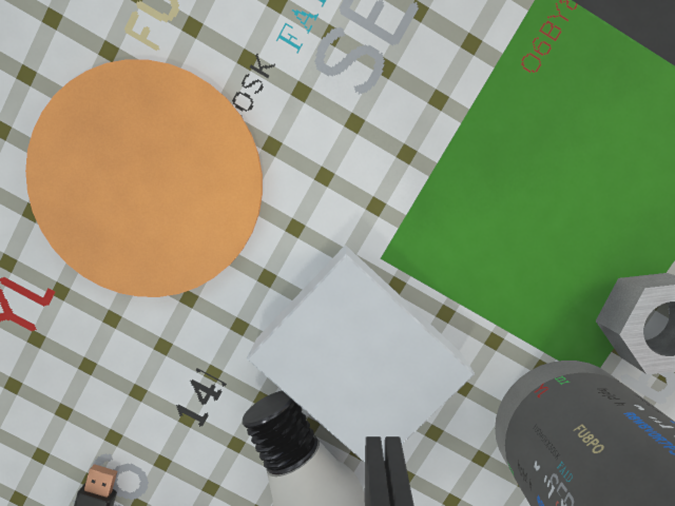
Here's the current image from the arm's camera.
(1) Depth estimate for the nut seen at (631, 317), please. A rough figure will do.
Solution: 21cm
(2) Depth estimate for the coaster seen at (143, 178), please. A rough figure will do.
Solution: 22cm
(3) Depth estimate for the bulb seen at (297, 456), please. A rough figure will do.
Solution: 21cm
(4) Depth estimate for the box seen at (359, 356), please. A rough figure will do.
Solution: 20cm
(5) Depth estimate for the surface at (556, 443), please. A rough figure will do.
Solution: 19cm
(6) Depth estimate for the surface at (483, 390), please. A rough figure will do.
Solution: 24cm
